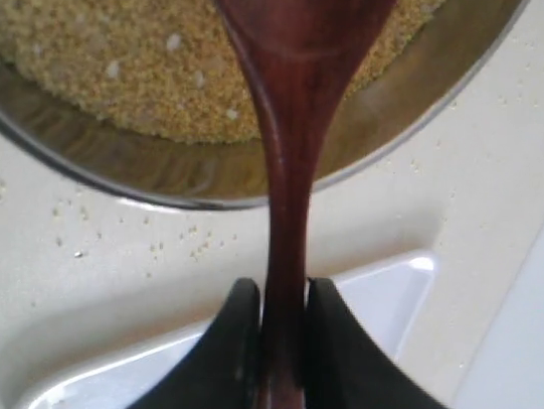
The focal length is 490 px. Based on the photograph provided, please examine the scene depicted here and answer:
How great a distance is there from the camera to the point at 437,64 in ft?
0.45

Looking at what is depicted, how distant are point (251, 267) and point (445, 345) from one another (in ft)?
0.99

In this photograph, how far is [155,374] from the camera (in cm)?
26.8

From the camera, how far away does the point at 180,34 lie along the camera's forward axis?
0.11 meters

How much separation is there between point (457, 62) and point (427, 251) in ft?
0.69

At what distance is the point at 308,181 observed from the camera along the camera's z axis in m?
0.10

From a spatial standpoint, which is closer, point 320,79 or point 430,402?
point 430,402

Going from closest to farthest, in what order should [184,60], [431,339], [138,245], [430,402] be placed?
1. [430,402]
2. [184,60]
3. [138,245]
4. [431,339]

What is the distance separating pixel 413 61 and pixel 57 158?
0.10 meters

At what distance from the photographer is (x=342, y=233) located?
0.27m

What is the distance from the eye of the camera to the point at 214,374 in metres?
0.08

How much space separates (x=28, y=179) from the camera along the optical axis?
0.16 metres

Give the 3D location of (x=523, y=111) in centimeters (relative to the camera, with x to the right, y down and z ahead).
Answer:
(14.7, -5.4, 28.6)

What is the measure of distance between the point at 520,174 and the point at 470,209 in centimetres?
4.3

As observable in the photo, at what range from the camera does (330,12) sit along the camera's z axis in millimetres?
90

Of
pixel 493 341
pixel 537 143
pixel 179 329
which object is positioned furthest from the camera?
pixel 493 341

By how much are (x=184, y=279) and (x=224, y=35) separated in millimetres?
140

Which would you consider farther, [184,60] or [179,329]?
[179,329]

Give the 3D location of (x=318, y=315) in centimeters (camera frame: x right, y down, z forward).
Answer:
(0.9, 2.2, 9.9)

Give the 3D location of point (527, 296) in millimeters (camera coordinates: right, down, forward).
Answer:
(234, 84, 456)

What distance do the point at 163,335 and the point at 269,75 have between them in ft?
0.59

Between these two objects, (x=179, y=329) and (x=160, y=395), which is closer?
(x=160, y=395)

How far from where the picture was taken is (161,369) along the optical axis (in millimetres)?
268
